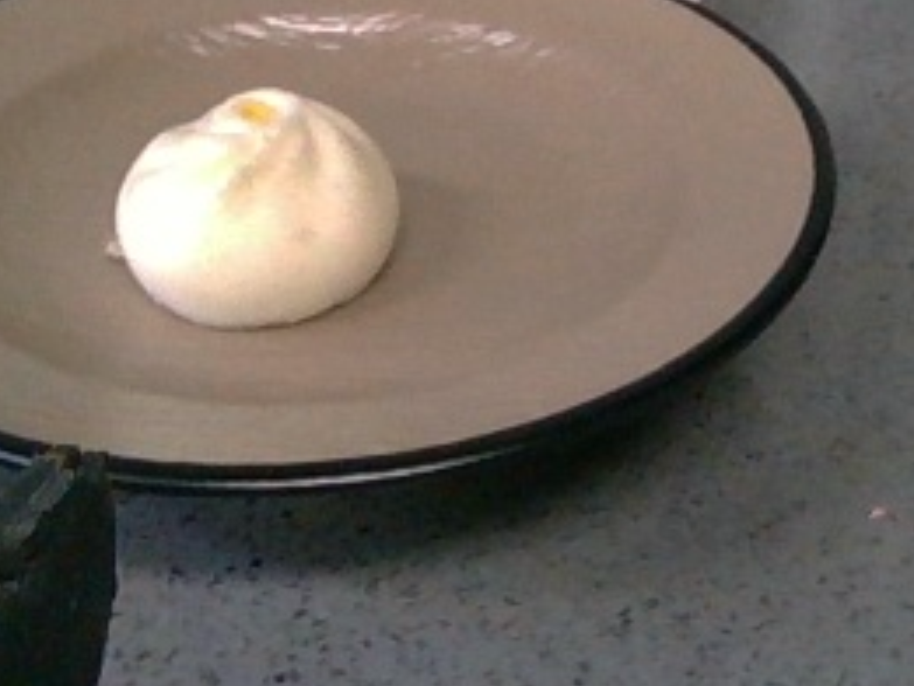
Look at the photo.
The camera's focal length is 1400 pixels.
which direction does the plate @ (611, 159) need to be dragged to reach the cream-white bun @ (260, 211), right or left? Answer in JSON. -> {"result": "left"}
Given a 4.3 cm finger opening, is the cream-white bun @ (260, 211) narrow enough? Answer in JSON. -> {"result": false}
